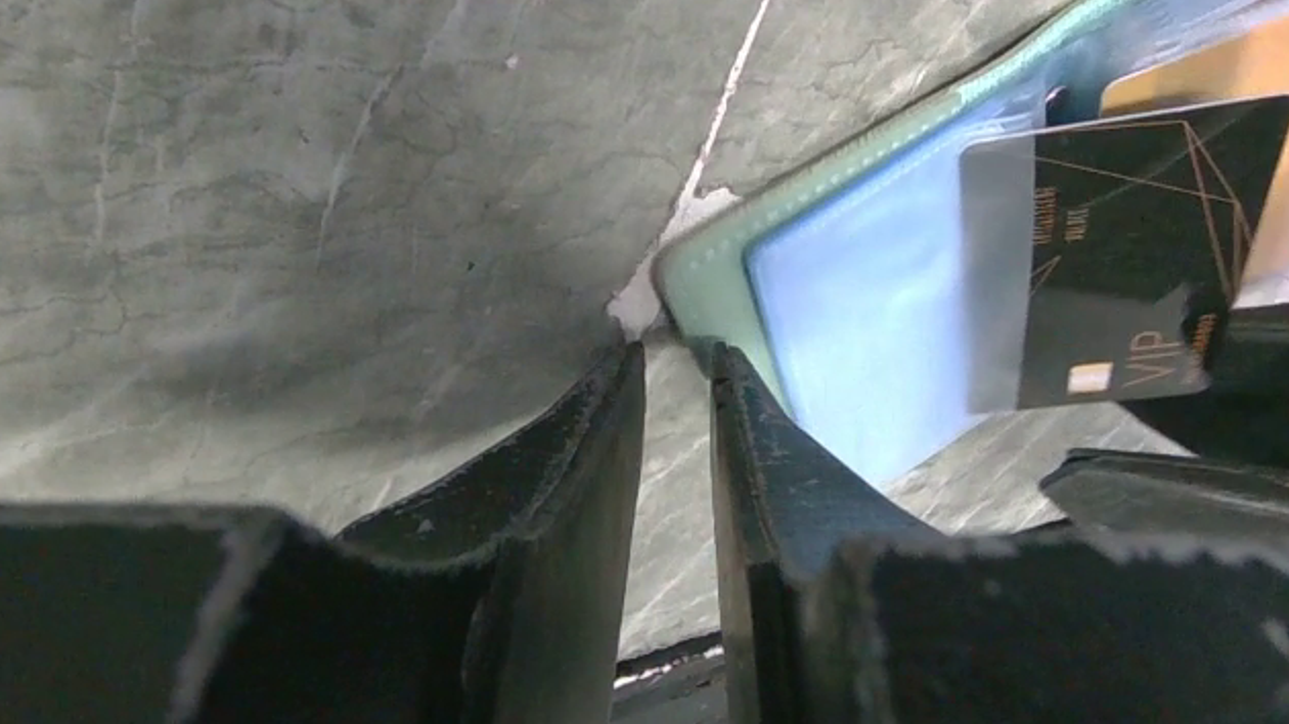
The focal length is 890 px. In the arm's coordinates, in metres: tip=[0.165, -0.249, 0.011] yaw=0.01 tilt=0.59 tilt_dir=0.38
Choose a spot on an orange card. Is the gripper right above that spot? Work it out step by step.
Orange card: at (1275, 88)
Going straight down, the gripper lands at: (658, 342)
Offset right in the picture: about 0.117 m
Offset up in the picture: about 0.029 m
Picture right, in the arm's axes = (cos(yaw), sin(yaw)) = (cos(0.01), sin(0.01)) = (1.000, 0.010)
Picture up, in the arm's axes = (-sin(yaw), cos(yaw)) = (-0.010, 1.000)
Move = offset right * picture right + offset up * picture up = 0.117 * (1.000, 0.010) + 0.029 * (-0.010, 1.000) = (0.117, 0.030) m
New position = tip + move = (0.165, -0.249) + (0.117, 0.030) = (0.282, -0.219) m
Length of the move = sqrt(0.117^2 + 0.030^2) = 0.121 m
Lined up (within 0.02 m)? 0.121 >= 0.02, so no
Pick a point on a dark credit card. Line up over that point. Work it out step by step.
Dark credit card: at (1120, 252)
Going straight down, the gripper lands at: (658, 342)
Offset right in the picture: about 0.089 m
Offset up in the picture: about 0.000 m
Picture right, in the arm's axes = (cos(yaw), sin(yaw)) = (cos(0.01), sin(0.01)) = (1.000, 0.010)
Picture up, in the arm's axes = (-sin(yaw), cos(yaw)) = (-0.010, 1.000)
Move = offset right * picture right + offset up * picture up = 0.089 * (1.000, 0.010) + 0.000 * (-0.010, 1.000) = (0.089, 0.001) m
New position = tip + move = (0.165, -0.249) + (0.089, 0.001) = (0.254, -0.248) m
Length of the move = sqrt(0.089^2 + 0.001^2) = 0.089 m
Lined up to begin with (within 0.02 m)? 0.089 >= 0.02, so no
